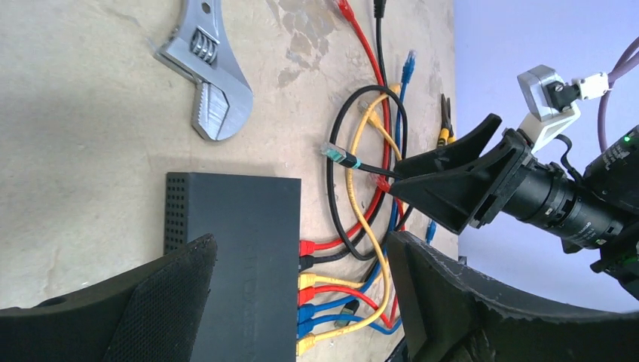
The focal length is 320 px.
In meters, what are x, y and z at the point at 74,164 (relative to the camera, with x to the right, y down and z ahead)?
(-0.125, -0.010, 0.160)

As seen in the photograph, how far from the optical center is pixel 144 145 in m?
0.187

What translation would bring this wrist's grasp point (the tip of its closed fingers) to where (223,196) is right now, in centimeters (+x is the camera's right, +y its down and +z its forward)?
(-5.5, -1.6, 5.4)

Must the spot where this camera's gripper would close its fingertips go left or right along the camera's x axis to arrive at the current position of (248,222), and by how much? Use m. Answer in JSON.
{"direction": "left", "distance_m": 0.044}

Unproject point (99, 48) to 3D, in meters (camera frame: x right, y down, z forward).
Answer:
(-0.118, -0.071, 0.167)

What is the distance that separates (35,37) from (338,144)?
251 mm

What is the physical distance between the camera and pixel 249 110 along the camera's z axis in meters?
0.230

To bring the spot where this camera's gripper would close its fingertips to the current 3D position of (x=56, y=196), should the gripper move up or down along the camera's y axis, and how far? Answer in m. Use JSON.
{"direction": "up", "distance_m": 0.018}

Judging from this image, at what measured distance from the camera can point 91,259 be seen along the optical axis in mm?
167

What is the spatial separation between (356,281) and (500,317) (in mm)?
334

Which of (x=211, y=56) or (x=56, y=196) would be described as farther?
(x=211, y=56)

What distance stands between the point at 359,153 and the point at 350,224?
8.4cm

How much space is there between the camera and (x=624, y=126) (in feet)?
1.955

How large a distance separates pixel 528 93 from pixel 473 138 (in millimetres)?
78

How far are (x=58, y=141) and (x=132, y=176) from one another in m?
0.038

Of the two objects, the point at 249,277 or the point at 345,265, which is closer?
the point at 249,277

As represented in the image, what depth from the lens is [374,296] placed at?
42.6 centimetres

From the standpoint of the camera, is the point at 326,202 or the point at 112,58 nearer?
the point at 112,58

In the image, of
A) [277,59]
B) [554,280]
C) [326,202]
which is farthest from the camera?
[554,280]

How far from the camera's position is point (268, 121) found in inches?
10.52

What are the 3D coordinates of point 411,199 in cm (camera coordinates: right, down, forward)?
(8.8, 1.6, 32.7)

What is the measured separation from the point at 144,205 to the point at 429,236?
50.3cm

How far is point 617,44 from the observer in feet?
1.929

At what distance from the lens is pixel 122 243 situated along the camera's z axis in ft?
0.586

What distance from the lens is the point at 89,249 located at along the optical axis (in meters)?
0.166

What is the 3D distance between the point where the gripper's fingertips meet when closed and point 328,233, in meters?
0.194

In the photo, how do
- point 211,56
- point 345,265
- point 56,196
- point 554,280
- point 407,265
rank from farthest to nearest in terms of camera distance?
point 554,280 > point 345,265 > point 211,56 > point 56,196 > point 407,265
